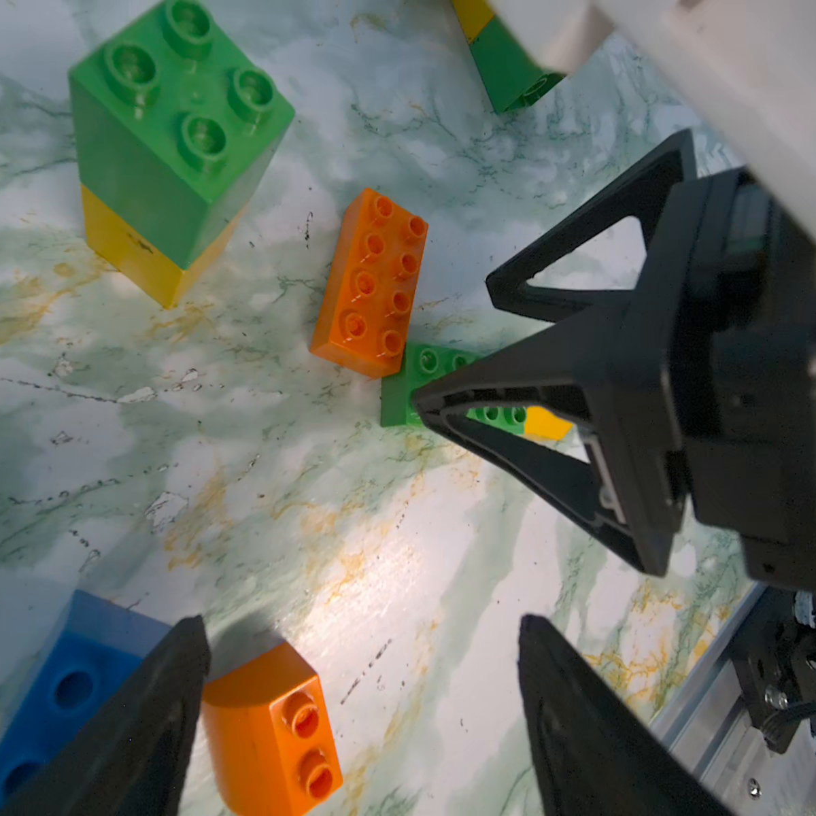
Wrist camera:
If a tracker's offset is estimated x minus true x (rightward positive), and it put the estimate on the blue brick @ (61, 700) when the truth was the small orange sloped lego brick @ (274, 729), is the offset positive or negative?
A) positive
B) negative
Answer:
B
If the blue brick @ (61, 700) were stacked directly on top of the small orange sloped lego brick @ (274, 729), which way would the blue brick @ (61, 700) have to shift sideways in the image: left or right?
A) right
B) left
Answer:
A
